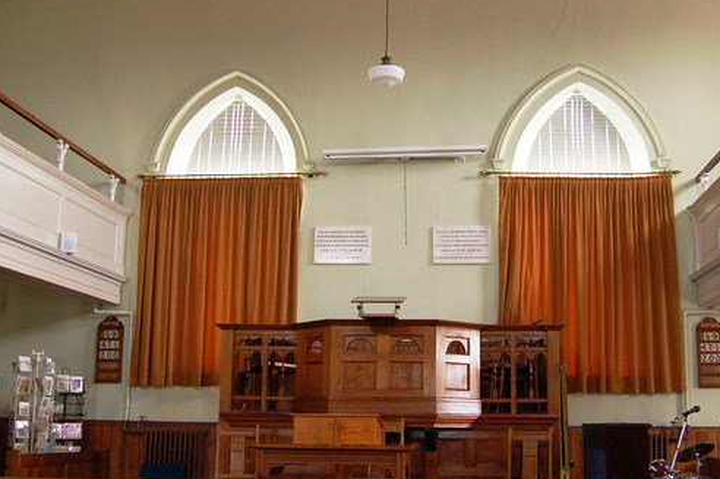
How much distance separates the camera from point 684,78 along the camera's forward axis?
1197 cm

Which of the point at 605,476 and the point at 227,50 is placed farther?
the point at 227,50

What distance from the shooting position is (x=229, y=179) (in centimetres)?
1246

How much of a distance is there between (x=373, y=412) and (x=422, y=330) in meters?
1.02

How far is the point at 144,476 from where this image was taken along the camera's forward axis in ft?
37.1

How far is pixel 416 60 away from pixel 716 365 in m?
5.75

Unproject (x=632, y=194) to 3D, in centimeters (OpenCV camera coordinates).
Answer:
(363, -60, 1161)

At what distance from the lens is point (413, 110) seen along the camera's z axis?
12355 millimetres

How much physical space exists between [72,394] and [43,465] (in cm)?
178

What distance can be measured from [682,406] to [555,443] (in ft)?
7.29

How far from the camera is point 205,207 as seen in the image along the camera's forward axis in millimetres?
12378

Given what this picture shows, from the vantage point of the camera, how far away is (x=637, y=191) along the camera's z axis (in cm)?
1163

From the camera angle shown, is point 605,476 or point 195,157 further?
point 195,157

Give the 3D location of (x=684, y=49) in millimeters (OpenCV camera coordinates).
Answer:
(4485, -2634, 12056)

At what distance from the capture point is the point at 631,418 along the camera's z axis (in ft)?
36.4

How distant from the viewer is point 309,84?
12.7 m

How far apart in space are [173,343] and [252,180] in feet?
8.00

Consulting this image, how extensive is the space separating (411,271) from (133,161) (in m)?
4.26

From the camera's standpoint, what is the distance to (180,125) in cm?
1284

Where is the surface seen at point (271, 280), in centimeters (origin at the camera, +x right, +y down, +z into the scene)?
(-118, 55, 1197)

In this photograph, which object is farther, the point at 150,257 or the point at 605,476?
the point at 150,257
